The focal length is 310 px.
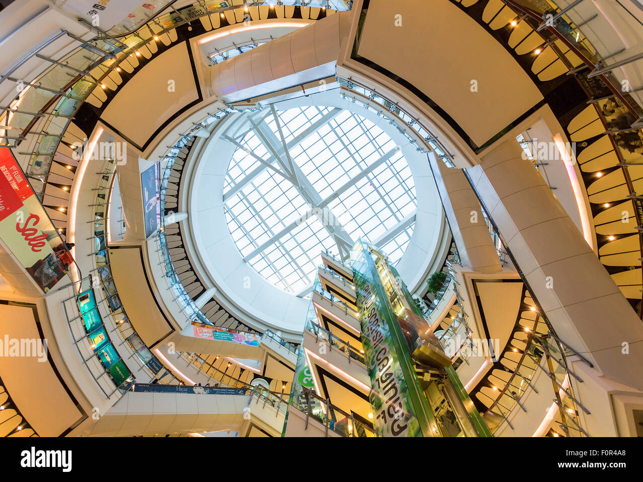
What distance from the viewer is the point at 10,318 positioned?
24.6ft

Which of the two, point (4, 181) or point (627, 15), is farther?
point (4, 181)

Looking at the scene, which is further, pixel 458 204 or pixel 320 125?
pixel 320 125

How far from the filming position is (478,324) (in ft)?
37.2

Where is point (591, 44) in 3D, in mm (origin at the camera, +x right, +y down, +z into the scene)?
(3551, -2585, 4088)

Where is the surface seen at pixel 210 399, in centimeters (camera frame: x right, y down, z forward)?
(-390, 558, 1102)

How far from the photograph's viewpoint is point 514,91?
6347 mm

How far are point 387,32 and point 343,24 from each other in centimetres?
149

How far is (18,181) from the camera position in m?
5.82

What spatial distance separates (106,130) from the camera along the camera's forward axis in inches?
374

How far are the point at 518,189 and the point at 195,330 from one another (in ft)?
50.8

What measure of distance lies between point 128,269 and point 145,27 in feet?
33.1

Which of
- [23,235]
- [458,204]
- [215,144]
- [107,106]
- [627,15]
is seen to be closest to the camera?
[627,15]

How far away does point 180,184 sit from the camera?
18.2 m

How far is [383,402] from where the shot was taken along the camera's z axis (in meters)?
5.99

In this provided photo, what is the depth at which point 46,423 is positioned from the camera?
8.62m

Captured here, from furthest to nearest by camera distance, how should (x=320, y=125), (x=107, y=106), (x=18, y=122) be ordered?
(x=320, y=125)
(x=107, y=106)
(x=18, y=122)

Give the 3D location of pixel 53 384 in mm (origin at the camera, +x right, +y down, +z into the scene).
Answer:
(-7010, 3756, 8223)

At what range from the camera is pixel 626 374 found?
4793mm

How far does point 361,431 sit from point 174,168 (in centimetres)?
1676

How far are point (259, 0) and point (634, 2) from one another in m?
8.02

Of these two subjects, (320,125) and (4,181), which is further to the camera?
(320,125)

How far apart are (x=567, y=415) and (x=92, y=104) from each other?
1361 cm
